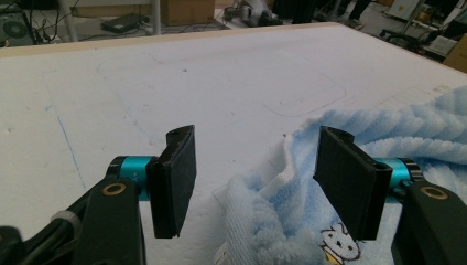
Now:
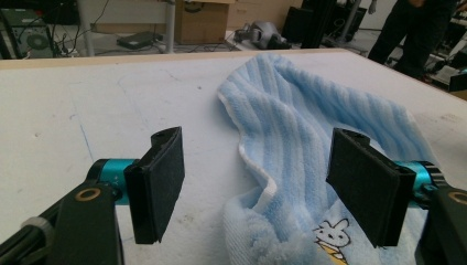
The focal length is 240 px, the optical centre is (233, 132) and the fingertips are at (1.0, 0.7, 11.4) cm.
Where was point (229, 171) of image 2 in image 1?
[218, 157]
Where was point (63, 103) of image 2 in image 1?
[38, 94]
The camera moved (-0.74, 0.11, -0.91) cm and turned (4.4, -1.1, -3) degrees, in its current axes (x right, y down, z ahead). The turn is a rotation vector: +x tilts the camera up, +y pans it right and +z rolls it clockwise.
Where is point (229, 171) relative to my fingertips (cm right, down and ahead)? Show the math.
Same point in image 1: (218, 157)
Lens distortion: small
Without the rotation = (218, 157) rotated by (-4.4, 1.1, 3) degrees = (221, 175)
Shift in x = 221 - 229 = -8 px, too small to triangulate
Estimated depth ≈ 20.9 cm
Right of the camera = (x - centre x) × depth / focal length = (229 - 233) × 20.9 / 240 = -0.3 cm
Down from the camera = (y - centre y) × depth / focal length = (171 - 132) × 20.9 / 240 = 3.4 cm
From the fingertips = (right, down, depth) - fingertips = (-0.3, 3.4, 20.9) - (1.0, 0.7, 11.4) = (-1.3, 2.7, 9.5) cm
Between the fingers? no
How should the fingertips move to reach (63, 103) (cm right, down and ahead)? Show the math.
Same point in image 1: (38, 94)
Lens distortion: small
Without the rotation = (38, 94) rotated by (-4.4, 1.1, 3) degrees = (49, 103)
Shift in x = 49 - 63 = -14 px
Pixels from centre = 49 - 233 = -184 px
Depth = (focal length × move right - pixels from centre × move ahead) / shift = (240 × (-0.74) - (-184) × (-0.91)) / (-14) = (-177.6 - 167.44) / (-14) = -345.04 / (-14) = 24.6 cm
Right of the camera ≈ -17.7 cm
Down from the camera ≈ -3.0 cm
From the fingertips = (right, down, depth) - fingertips = (-17.7, -3.0, 24.6) - (1.0, 0.7, 11.4) = (-18.7, -3.7, 13.2) cm
Between the fingers? no
